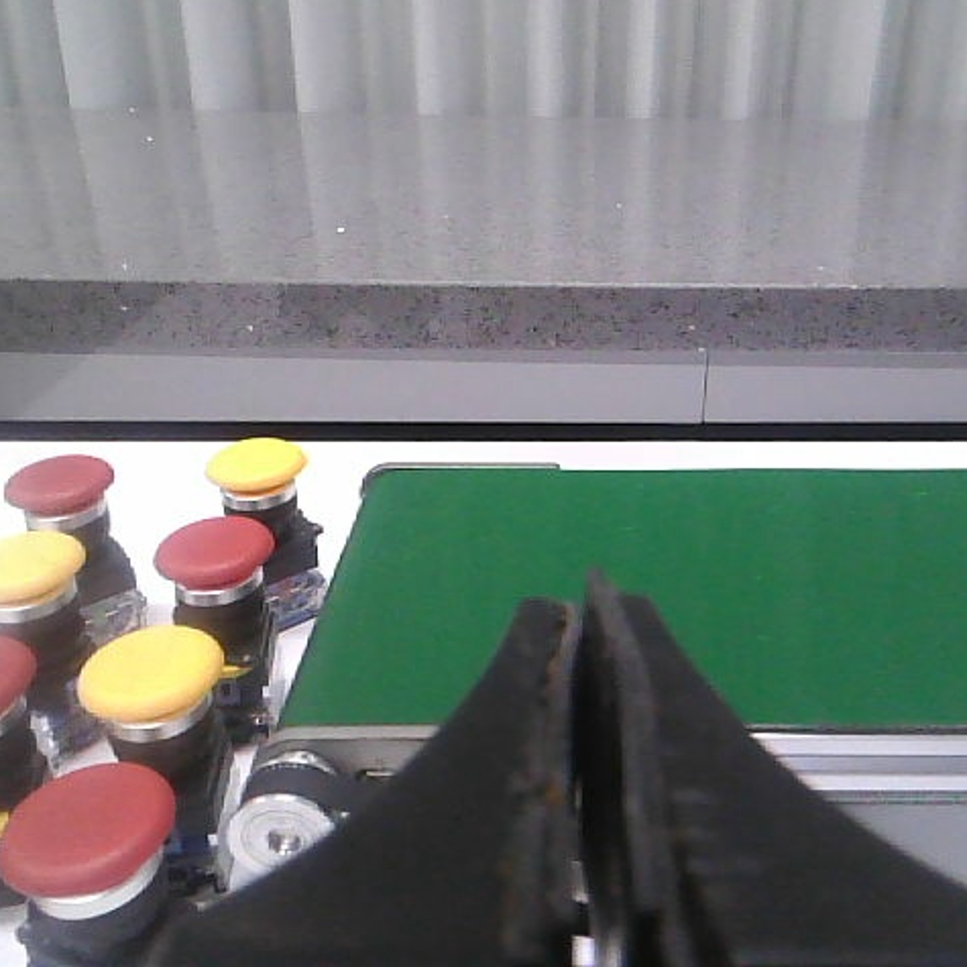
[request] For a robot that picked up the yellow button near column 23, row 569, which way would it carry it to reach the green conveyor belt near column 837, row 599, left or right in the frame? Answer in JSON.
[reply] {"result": "right"}
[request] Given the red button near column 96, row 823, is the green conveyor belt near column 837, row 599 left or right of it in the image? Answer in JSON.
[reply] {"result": "right"}
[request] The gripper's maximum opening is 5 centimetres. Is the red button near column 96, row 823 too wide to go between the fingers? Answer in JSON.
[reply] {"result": false}
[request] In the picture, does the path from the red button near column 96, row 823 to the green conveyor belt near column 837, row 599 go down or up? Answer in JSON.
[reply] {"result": "up"}
